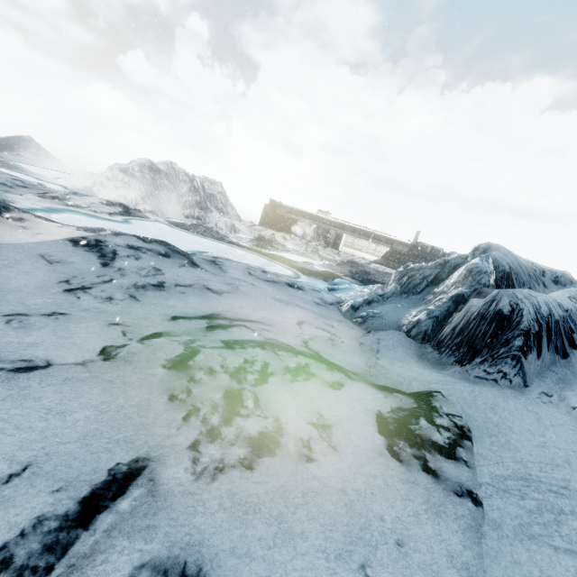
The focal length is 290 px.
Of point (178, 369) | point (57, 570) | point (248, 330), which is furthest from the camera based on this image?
point (248, 330)

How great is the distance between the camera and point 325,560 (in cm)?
304

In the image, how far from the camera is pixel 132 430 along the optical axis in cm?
384

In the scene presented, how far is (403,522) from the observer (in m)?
3.68

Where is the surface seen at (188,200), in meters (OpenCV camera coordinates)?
(-12.02, -10.61, 34.81)

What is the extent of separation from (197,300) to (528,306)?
9647 millimetres

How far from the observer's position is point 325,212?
50844mm

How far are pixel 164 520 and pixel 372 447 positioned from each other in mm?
3244

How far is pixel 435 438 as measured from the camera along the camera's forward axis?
5.14 metres

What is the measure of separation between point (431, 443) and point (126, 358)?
5.60 m

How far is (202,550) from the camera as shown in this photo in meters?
2.74

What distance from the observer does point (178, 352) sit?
18.7 ft

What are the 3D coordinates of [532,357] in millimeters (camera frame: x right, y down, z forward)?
(5987, 1693, 7082)

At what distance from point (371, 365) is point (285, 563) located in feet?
19.1

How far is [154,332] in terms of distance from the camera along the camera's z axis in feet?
21.1

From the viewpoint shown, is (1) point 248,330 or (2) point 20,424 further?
(1) point 248,330

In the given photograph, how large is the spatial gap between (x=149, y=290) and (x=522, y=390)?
10232mm

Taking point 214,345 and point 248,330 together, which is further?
point 248,330

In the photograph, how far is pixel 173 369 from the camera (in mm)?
5180

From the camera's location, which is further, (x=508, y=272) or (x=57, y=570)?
(x=508, y=272)

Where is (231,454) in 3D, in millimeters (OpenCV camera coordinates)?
(-755, 2194, 3805)

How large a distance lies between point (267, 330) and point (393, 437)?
4272 mm

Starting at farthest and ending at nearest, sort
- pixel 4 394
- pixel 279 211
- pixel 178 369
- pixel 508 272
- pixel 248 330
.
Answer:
pixel 279 211 > pixel 508 272 > pixel 248 330 > pixel 178 369 > pixel 4 394
